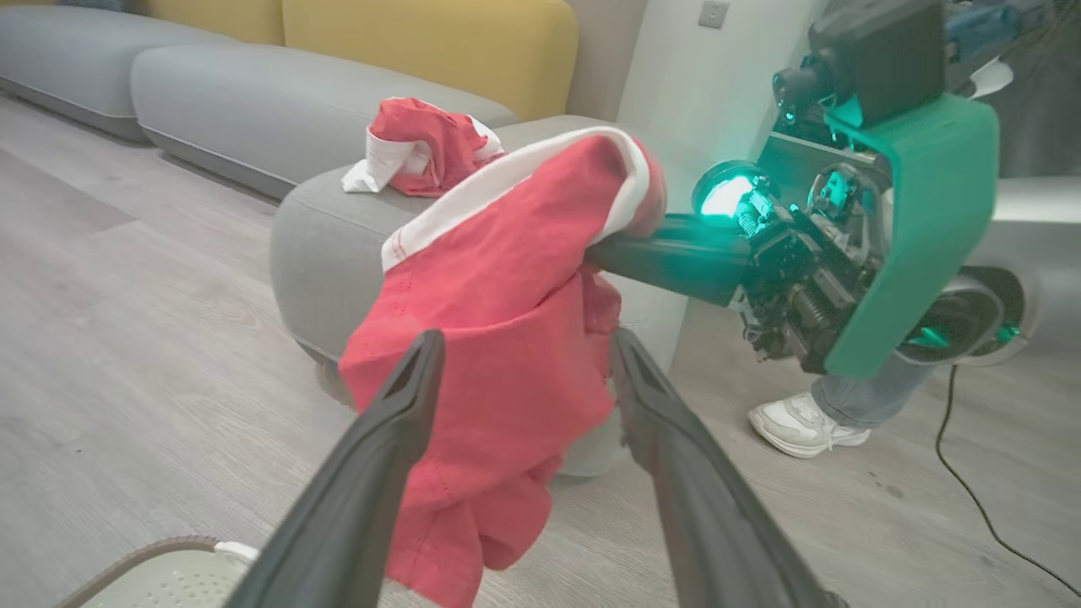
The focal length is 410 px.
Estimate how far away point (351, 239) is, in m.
0.522
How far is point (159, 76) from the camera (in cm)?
120.1
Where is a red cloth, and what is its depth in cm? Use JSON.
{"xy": [490, 281], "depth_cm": 17.0}
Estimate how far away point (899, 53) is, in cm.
13.3
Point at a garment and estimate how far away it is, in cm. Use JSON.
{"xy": [433, 144], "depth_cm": 51.4}
